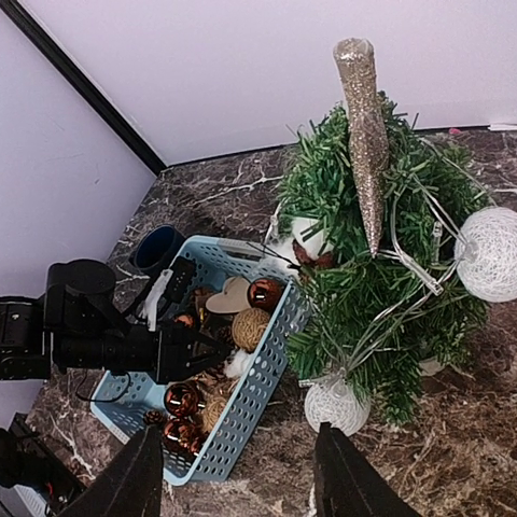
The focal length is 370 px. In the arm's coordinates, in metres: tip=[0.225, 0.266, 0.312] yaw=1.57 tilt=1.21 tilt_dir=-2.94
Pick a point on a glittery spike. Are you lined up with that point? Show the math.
Glittery spike: at (352, 53)
Where the gripper would land if lowered straight down: (389, 488)
Error right in the image ≈ 0.071 m, after correcting for the viewing angle (in raw pixels, the point is left of the landing spot)
Error up in the image ≈ 0.126 m
Image right, in the arm's axes = (cos(yaw), sin(yaw)) = (cos(1.57), sin(1.57)) = (0.001, 1.000)
Image up, in the arm's axes = (-sin(yaw), cos(yaw)) = (-1.000, 0.001)
Move = error right · image right + error up · image up = 0.071 · (0.001, 1.000) + 0.126 · (-1.000, 0.001) = (-0.126, 0.071) m
Target = tip + move = (0.225, 0.266) + (-0.126, 0.071) = (0.099, 0.337) m
Length of the move = √((-0.126)² + 0.071²) = 0.145 m
Lined up (within 0.02 m)? 0.145 ≥ 0.02, so no
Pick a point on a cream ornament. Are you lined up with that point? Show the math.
Cream ornament: at (499, 247)
Where the gripper would land if lowered straight down: (389, 488)
Error right in the image ≈ 0.112 m
Error up in the image ≈ 0.084 m
Image right, in the arm's axes = (cos(yaw), sin(yaw)) = (cos(1.57), sin(1.57)) = (0.001, 1.000)
Image up, in the arm's axes = (-sin(yaw), cos(yaw)) = (-1.000, 0.001)
Move = error right · image right + error up · image up = 0.112 · (0.001, 1.000) + 0.084 · (-1.000, 0.001) = (-0.084, 0.112) m
Target = tip + move = (0.225, 0.266) + (-0.084, 0.112) = (0.141, 0.378) m
Length of the move = √((-0.084)² + 0.112²) = 0.140 m
Lined up (within 0.02 m)? 0.140 ≥ 0.02, so no
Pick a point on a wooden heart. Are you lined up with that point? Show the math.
Wooden heart: at (228, 302)
Where the gripper would land if lowered straight down: (389, 488)
Error right in the image ≈ -0.171 m
Error up in the image ≈ 0.274 m
Image right, in the arm's axes = (cos(yaw), sin(yaw)) = (cos(1.57), sin(1.57)) = (0.001, 1.000)
Image up, in the arm's axes = (-sin(yaw), cos(yaw)) = (-1.000, 0.001)
Move = error right · image right + error up · image up = -0.171 · (0.001, 1.000) + 0.274 · (-1.000, 0.001) = (-0.274, -0.171) m
Target = tip + move = (0.225, 0.266) + (-0.274, -0.171) = (-0.049, 0.095) m
Length of the move = √((-0.274)² + (-0.171)²) = 0.323 m
Lined up (within 0.02 m)? 0.323 ≥ 0.02, so no
